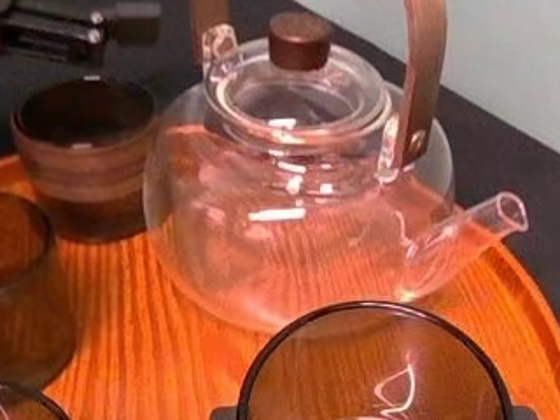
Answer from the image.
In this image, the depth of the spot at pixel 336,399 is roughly 21cm.
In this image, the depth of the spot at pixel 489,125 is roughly 47cm.
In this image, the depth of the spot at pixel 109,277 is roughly 34cm.
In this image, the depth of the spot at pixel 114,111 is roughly 37cm.
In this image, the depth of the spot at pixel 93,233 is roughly 35cm.
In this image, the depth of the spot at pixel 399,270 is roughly 28cm.
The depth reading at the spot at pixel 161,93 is 50cm.
